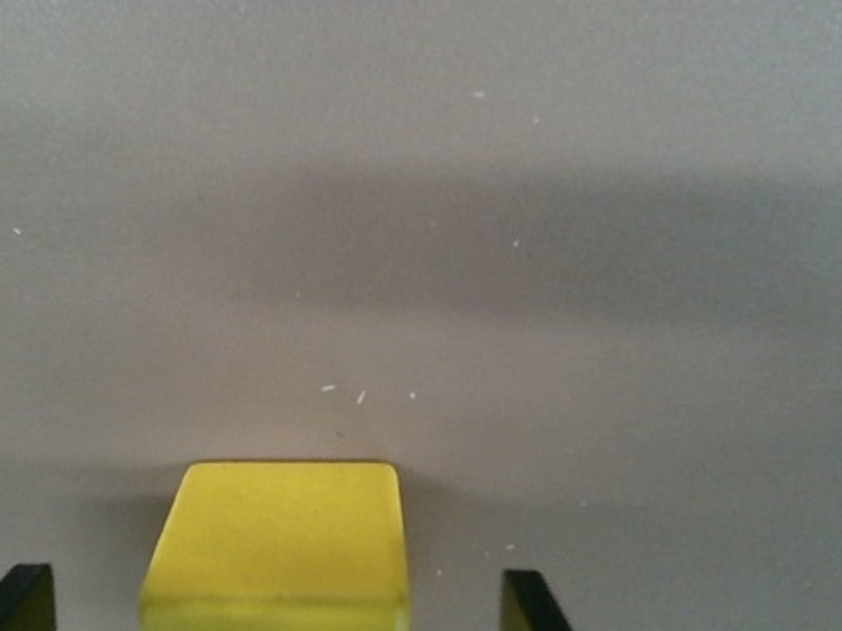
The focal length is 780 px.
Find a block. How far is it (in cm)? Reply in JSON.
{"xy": [276, 600], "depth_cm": 13.6}
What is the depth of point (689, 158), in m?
0.160
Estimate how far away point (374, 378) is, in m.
0.175
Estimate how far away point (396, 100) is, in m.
0.157
